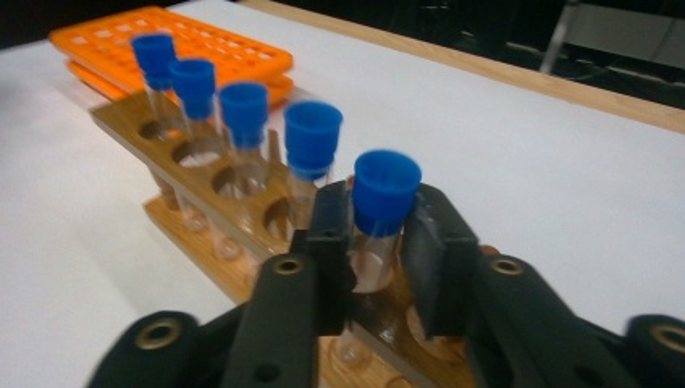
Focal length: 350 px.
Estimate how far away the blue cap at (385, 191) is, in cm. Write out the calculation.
Actual size ≈ 2.1 cm
Edges: (380, 237), (390, 150)
Size in the image = √((390 - 380)² + (237 - 150)²) = 88 px
Depth = focal length × actual size / size in the image = 350 × 2.1 / 88 = 8.4 cm
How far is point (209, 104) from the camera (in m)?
0.136
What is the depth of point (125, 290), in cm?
20.0
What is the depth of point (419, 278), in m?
0.082
